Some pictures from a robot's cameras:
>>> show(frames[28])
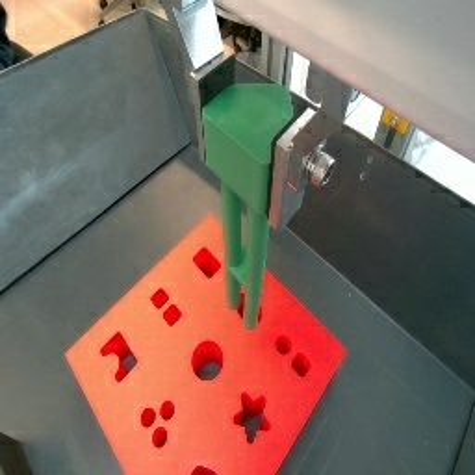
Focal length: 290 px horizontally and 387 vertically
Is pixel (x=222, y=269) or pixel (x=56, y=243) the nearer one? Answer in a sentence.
When pixel (x=222, y=269) and pixel (x=56, y=243) are compared by distance to the camera, the closer is pixel (x=222, y=269).
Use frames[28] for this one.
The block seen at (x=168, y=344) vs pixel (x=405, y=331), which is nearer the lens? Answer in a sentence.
Comparing the block seen at (x=168, y=344) with pixel (x=405, y=331), the nearer to the camera is the block seen at (x=168, y=344).
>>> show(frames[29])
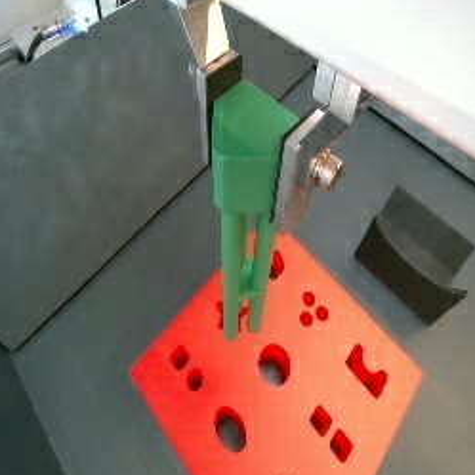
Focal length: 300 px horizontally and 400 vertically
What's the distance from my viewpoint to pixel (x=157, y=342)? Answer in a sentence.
From where the picture was taken, pixel (x=157, y=342) is about 33.4 centimeters away.
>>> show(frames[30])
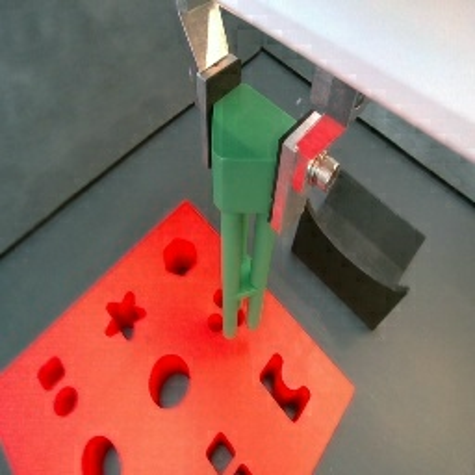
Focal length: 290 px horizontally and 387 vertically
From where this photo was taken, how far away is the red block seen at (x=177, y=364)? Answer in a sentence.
The red block seen at (x=177, y=364) appears at a camera distance of 27.9 centimeters.
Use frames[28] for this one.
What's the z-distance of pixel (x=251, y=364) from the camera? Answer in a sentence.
The camera sees pixel (x=251, y=364) at a depth of 32.2 centimeters.
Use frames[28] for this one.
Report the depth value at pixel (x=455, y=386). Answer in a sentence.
The distance from the camera to pixel (x=455, y=386) is 35.8 centimeters.
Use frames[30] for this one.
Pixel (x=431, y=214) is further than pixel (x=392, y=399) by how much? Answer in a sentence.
The depth offset of pixel (x=431, y=214) relative to pixel (x=392, y=399) is 10.4 centimeters.
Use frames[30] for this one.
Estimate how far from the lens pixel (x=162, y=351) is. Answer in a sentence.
Pixel (x=162, y=351) appears at a camera distance of 26.4 centimeters.
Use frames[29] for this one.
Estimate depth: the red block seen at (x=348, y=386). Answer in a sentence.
The red block seen at (x=348, y=386) appears at a camera distance of 32.0 centimeters.
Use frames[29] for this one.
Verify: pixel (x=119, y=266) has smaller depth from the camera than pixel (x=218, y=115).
nope
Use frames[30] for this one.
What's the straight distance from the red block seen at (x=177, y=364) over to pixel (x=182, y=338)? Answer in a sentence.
The segment joining the red block seen at (x=177, y=364) and pixel (x=182, y=338) has a length of 2.4 centimeters.
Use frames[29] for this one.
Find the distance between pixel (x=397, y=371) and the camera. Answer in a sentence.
Pixel (x=397, y=371) sits 32.7 centimeters from the camera.
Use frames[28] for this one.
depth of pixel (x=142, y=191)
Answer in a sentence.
Pixel (x=142, y=191) appears at a camera distance of 52.1 centimeters.
